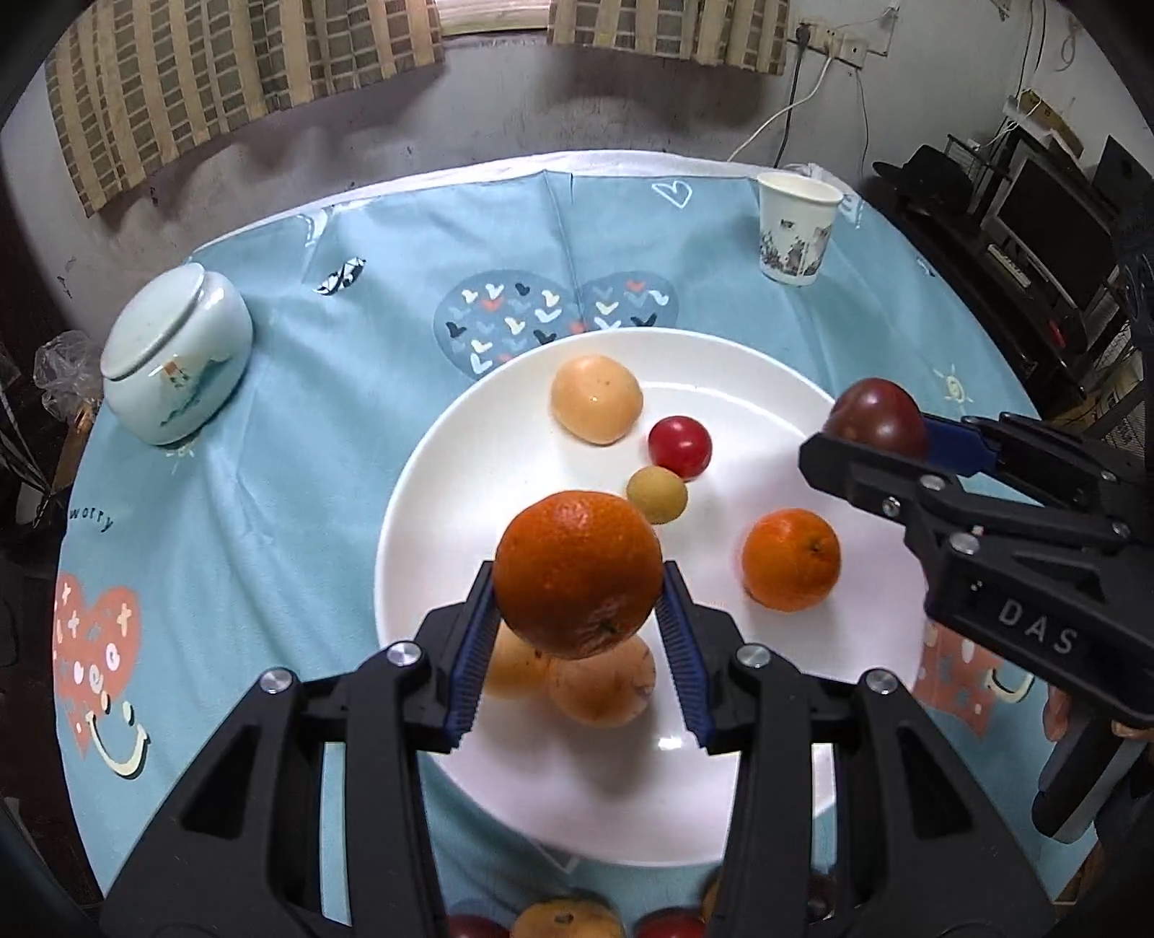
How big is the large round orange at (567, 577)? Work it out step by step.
Physical span ≈ 4.1 cm
Edge pixels: (501, 611), (654, 534)
Apparent span = sqrt((654 - 501)^2 + (611 - 534)^2) = 171 px
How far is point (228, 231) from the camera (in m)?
0.673
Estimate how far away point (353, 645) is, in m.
0.172
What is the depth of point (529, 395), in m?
0.220
